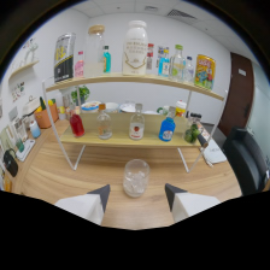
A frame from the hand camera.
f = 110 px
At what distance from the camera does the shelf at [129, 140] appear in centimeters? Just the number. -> 29.1
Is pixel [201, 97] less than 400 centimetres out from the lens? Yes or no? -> yes
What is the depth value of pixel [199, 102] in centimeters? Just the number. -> 200.9
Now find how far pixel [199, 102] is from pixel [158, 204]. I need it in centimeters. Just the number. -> 242.9
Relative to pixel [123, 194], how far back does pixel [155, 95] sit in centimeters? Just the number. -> 163.3
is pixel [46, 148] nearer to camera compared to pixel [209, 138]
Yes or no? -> no
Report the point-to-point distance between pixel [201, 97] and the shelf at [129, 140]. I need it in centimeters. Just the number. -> 241.0
